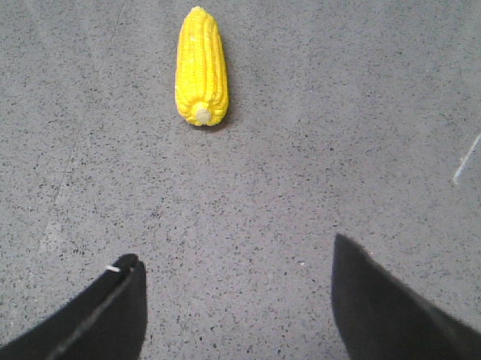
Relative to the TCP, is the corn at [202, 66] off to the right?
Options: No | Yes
No

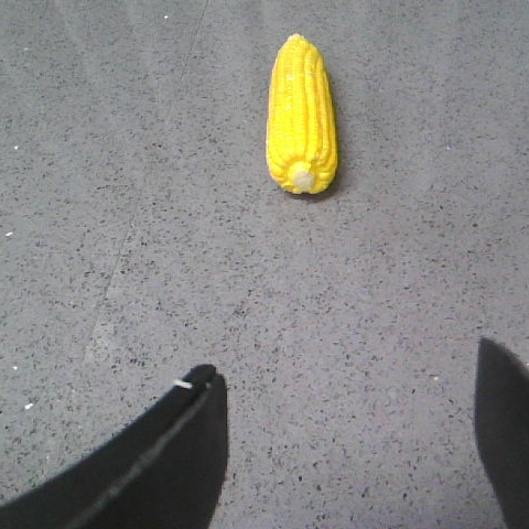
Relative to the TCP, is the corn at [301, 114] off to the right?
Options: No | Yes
No

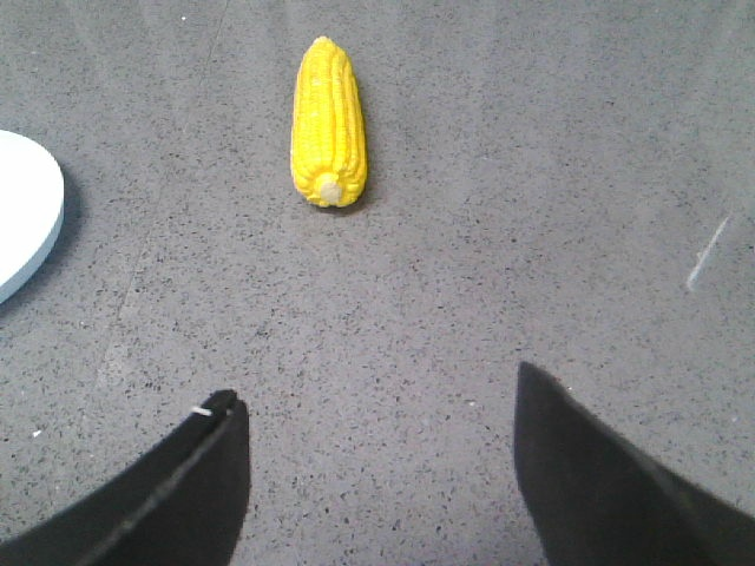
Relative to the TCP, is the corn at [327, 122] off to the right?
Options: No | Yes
No

